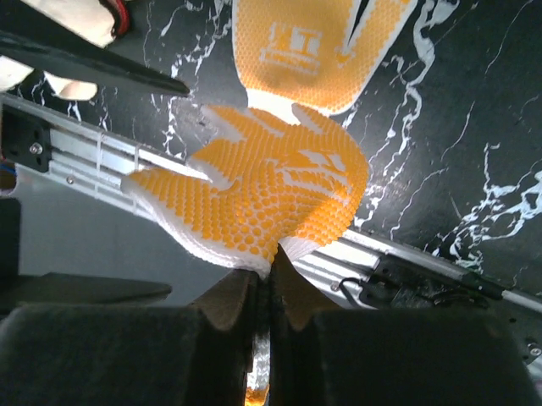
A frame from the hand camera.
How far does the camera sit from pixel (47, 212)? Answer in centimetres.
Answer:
Estimated at 45.5 cm.
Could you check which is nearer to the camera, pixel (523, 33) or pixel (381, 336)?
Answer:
Pixel (381, 336) is nearer the lens.
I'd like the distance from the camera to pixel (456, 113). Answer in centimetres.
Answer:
27.8 cm.
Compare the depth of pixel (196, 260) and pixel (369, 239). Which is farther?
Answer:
The more distant is pixel (196, 260).
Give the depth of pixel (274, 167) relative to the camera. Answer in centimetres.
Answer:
14.2 cm or so.
